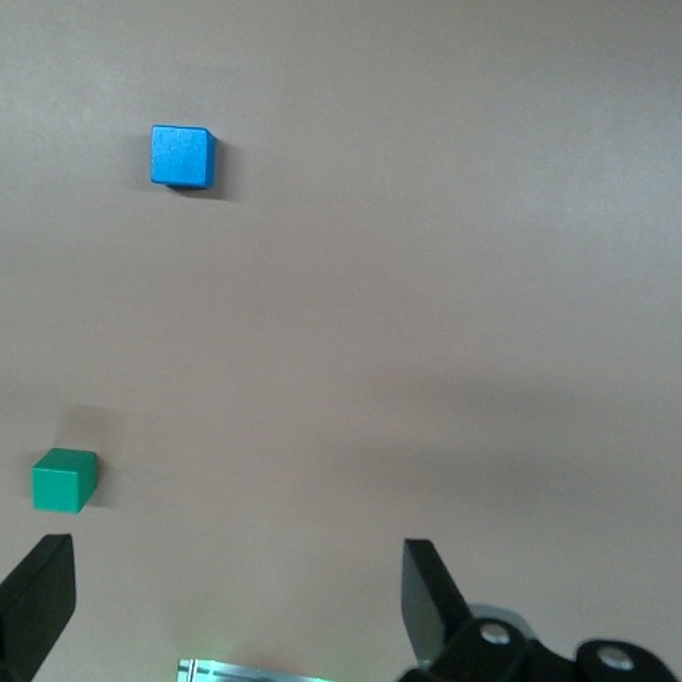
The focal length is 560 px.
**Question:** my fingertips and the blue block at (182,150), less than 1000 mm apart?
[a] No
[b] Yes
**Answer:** b

